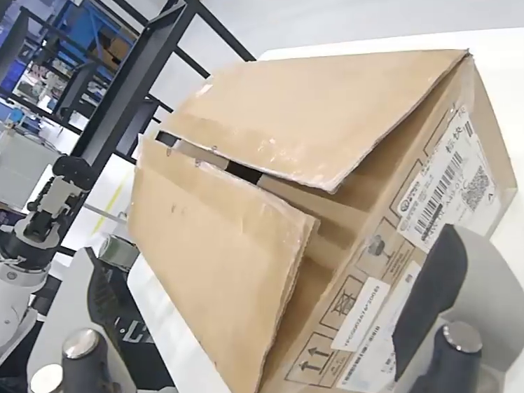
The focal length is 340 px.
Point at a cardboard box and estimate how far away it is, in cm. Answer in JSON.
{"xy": [291, 274], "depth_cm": 17.8}
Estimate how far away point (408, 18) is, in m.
1.42
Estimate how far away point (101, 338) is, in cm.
8.1
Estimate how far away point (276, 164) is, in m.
0.21
